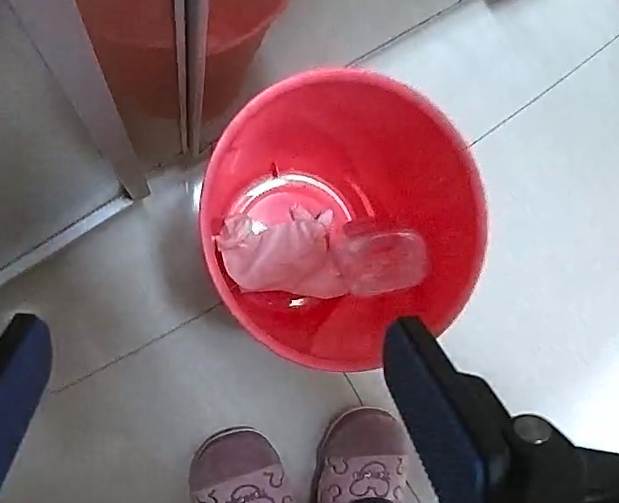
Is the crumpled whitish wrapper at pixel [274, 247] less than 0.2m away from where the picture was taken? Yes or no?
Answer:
no
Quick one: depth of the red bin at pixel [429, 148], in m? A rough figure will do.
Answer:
0.42m
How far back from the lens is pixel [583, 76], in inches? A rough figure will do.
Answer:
29in
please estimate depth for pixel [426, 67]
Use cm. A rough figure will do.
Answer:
66cm
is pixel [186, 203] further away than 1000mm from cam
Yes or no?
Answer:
no
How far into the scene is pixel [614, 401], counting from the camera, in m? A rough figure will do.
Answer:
0.70m
